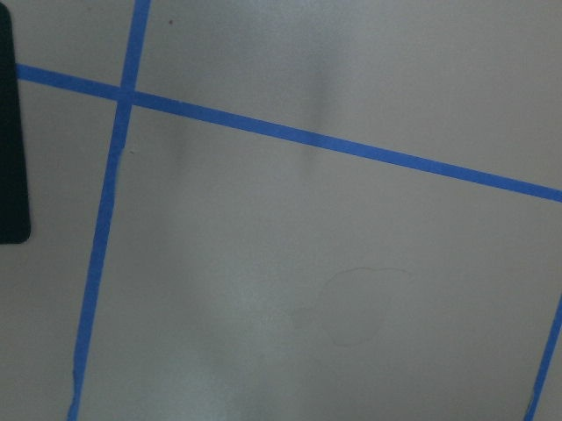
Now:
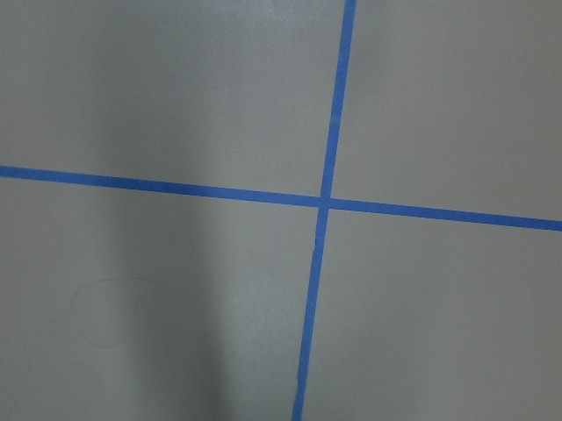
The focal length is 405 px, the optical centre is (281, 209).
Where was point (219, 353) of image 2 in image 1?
[469, 364]
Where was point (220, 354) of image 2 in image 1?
[469, 366]
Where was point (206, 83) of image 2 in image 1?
[511, 66]
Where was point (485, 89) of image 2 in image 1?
out of view
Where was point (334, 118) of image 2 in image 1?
out of view
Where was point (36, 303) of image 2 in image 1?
[288, 299]
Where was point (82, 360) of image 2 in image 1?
[326, 366]
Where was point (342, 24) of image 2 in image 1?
out of view
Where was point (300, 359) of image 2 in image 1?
[544, 373]
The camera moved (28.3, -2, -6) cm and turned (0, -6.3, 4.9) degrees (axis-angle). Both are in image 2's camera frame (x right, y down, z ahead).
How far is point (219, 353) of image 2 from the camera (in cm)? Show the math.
Match in image 1: (469, 364)
Lens distortion: small
With the camera's turn undone = (469, 364) rotated by (0, 6.3, -4.9) degrees = (540, 354)
Shift in x = 540 - 219 = 321 px
Pixels from centre = 540 - 281 = 259 px
Depth = (focal length * move right - pixels from centre * move ahead) / shift = (405 * 28.3 - 259 * (-6)) / 321 = (11461.5 - (-1554)) / 321 = 13015.5 / 321 = 40.5 cm
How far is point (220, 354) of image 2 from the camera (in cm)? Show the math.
Match in image 1: (469, 366)
Lens distortion: small
With the camera's turn undone = (469, 366) rotated by (0, 6.3, -4.9) degrees = (540, 356)
Shift in x = 540 - 220 = 320 px
Pixels from centre = 540 - 281 = 259 px
Depth = (focal length * move right - pixels from centre * move ahead) / shift = (405 * 28.3 - 259 * (-6)) / 320 = (11461.5 - (-1554)) / 320 = 13015.5 / 320 = 40.7 cm
